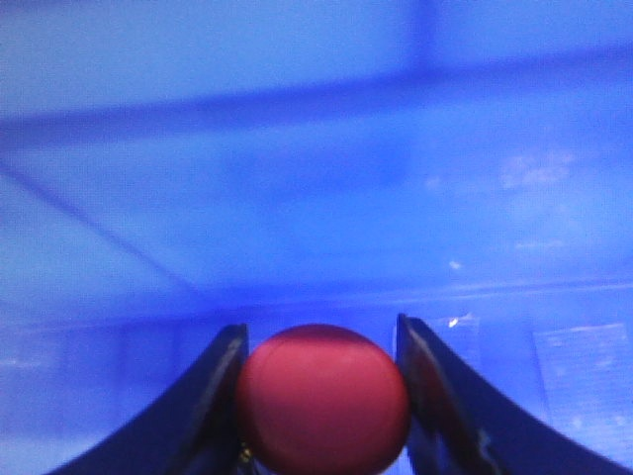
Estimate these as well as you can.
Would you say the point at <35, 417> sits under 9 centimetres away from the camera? Nope.
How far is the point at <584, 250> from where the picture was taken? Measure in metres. Roughly 0.145 metres.
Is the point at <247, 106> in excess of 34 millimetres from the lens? Yep.
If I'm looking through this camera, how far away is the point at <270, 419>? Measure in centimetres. Roughly 9.0 centimetres from the viewpoint.
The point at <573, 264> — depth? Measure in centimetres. About 15.8 centimetres from the camera.
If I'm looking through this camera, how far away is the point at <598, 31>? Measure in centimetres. The camera is 6.5 centimetres from the point at <598, 31>.
